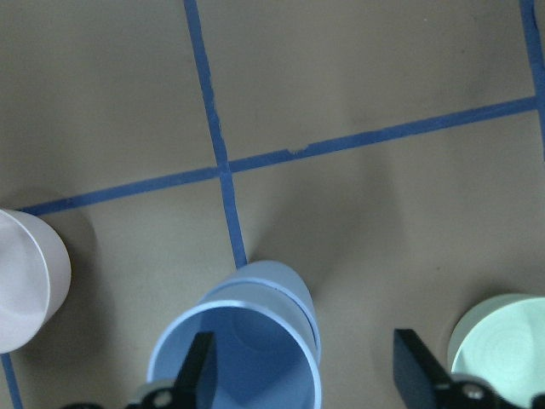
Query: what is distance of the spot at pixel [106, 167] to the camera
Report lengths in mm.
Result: 330
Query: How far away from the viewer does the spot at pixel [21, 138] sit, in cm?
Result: 33.6
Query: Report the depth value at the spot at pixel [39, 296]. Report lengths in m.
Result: 0.346
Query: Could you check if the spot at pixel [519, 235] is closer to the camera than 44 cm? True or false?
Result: True.
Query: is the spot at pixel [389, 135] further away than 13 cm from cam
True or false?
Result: True.
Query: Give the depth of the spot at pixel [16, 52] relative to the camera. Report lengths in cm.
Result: 32.9
